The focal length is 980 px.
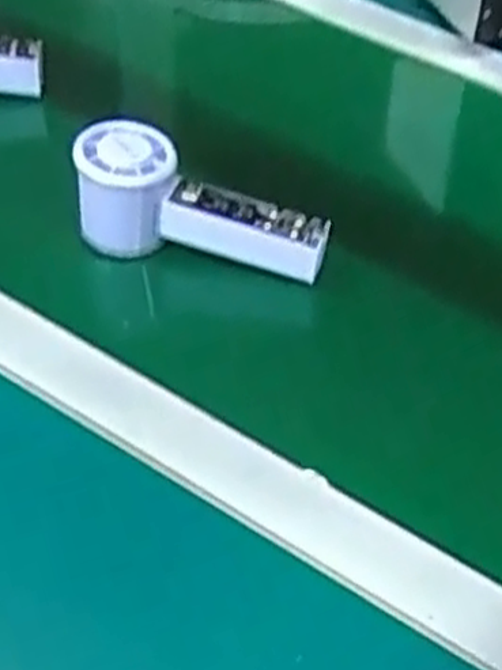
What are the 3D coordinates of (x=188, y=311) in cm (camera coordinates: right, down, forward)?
(-3.9, -1.3, 63.9)

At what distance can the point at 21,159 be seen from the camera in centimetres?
79.0

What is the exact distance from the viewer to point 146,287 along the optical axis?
63.4 centimetres

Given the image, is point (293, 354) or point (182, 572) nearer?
point (182, 572)

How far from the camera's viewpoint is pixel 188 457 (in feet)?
1.627

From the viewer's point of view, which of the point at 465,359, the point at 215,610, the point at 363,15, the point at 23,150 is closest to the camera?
the point at 215,610

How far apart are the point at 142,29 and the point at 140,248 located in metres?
0.455

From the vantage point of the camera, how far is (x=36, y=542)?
0.463m

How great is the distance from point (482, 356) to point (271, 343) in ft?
0.444

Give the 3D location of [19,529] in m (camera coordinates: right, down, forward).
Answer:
(-0.110, 0.093, 0.469)

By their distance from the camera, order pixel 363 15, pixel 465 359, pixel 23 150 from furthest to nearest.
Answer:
pixel 363 15 > pixel 23 150 > pixel 465 359

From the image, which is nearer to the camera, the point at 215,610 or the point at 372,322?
the point at 215,610

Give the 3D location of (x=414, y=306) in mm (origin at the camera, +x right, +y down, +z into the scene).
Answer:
(101, -17, 607)

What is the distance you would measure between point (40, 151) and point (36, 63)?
75 mm

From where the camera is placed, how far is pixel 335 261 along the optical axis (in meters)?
0.612

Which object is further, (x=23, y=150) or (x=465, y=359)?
(x=23, y=150)

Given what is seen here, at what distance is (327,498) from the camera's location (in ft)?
1.542

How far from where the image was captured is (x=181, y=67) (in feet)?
3.232

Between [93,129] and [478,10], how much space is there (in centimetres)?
36.9

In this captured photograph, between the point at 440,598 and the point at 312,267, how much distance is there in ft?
0.755

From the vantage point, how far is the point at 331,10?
87.0 cm

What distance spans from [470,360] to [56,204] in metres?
0.391

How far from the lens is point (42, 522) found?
467mm
